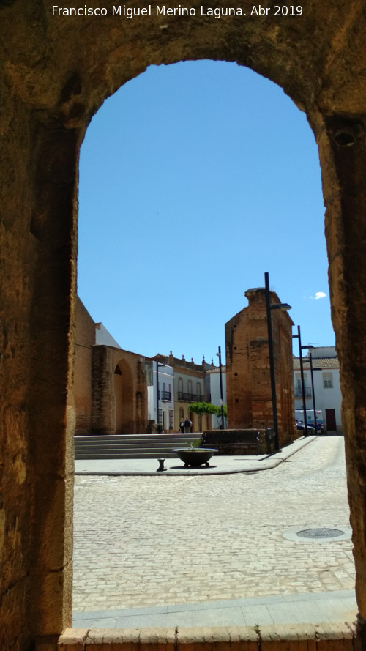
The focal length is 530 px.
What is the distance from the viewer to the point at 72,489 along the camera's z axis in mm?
3123

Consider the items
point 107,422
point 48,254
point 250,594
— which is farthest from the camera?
point 107,422

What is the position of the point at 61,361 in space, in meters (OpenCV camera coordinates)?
(-0.70, 0.21, 3.07)

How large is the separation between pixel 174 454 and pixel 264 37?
17.1 m

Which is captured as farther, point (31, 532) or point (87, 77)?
point (87, 77)

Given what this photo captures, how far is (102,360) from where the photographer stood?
29344mm

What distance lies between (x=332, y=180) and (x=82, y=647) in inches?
118

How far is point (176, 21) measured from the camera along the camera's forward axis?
11.5ft

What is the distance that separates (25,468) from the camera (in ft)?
9.55

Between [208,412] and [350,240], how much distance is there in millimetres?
46738

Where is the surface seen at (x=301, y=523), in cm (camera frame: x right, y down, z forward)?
(152, 253, 675)

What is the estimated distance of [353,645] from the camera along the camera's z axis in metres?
2.67

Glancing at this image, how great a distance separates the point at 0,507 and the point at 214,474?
11.0 metres

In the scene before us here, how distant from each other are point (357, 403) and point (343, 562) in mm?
2690

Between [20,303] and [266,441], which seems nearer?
[20,303]

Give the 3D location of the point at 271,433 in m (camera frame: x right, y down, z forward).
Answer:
(3.37, 4.11, 20.23)

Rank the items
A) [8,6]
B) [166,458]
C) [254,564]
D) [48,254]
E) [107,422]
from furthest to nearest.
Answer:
[107,422]
[166,458]
[254,564]
[48,254]
[8,6]

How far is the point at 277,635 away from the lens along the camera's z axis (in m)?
2.70

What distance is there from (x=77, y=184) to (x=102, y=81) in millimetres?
787

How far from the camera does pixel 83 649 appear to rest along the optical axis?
2.72 metres

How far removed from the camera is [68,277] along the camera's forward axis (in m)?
3.19

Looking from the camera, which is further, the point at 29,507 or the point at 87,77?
the point at 87,77

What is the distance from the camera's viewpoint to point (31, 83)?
304 centimetres
